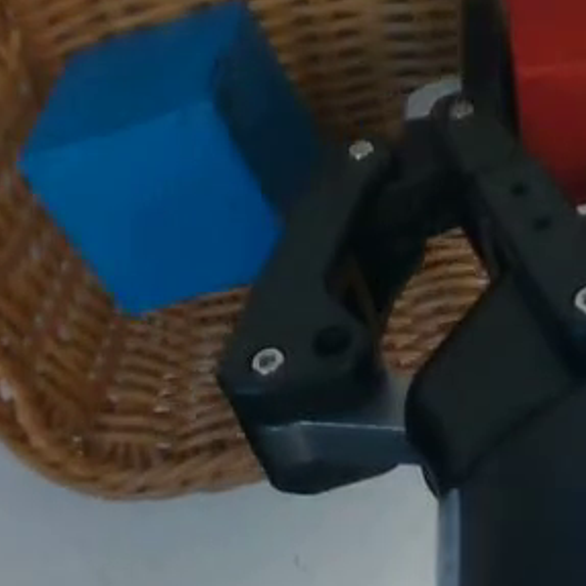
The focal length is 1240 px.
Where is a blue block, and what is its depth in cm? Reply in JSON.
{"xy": [168, 152], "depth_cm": 27.6}
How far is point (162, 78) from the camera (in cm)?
28.8
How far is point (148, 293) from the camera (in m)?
0.299
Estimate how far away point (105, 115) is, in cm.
28.2
